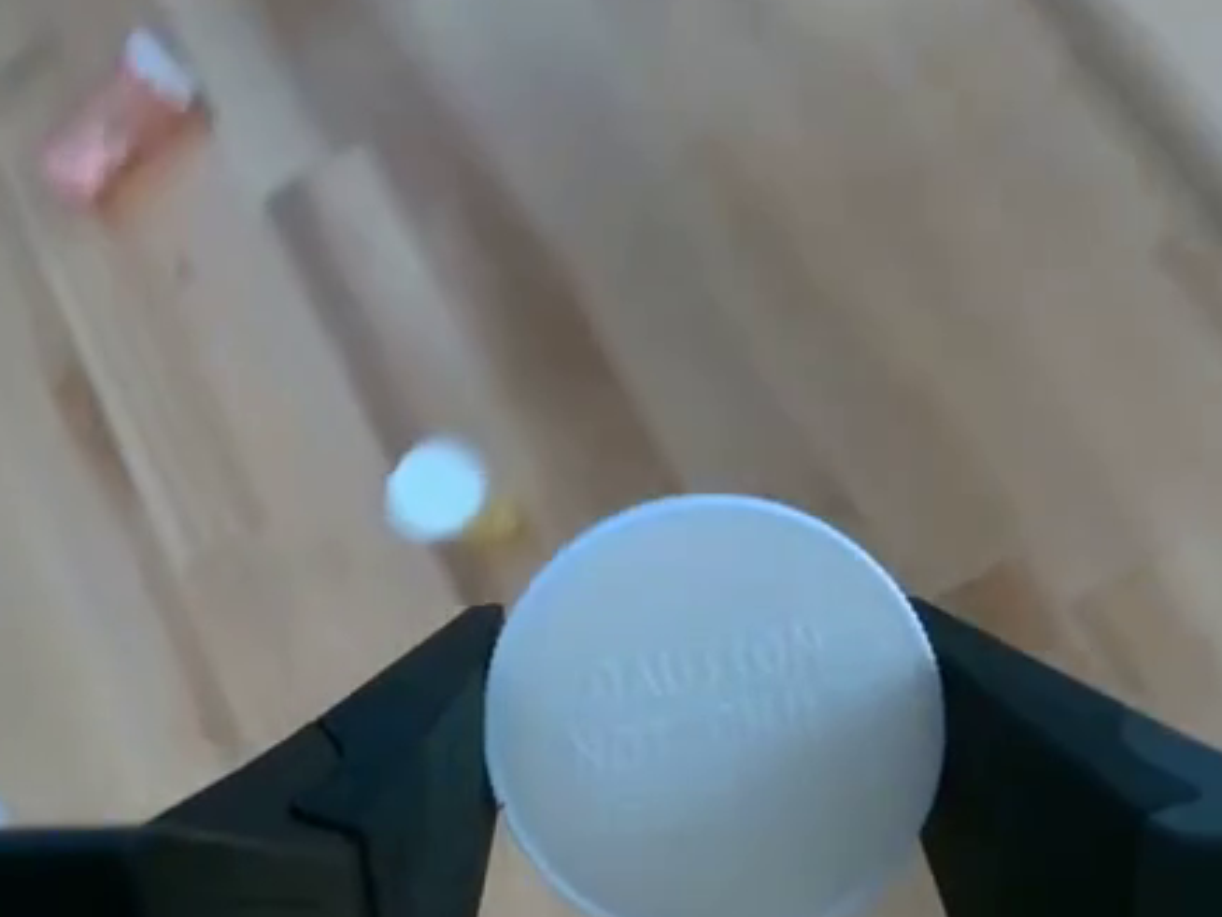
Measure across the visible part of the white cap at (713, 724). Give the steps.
Physical size ≈ 4.4 cm
Edge pixels: (489, 724), (943, 724)
Apparent size = 943 - 489 = 454 px
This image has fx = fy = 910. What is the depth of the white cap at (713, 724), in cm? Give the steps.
Depth = focal length * physical size / apparent size = 910 * 4.4 / 454 = 8.8 cm
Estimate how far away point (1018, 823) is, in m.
0.07
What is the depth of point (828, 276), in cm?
31.6
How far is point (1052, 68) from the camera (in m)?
0.32
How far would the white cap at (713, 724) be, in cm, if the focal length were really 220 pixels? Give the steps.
Depth = focal length * physical size / apparent size = 220 * 4.4 / 454 = 2.1 cm
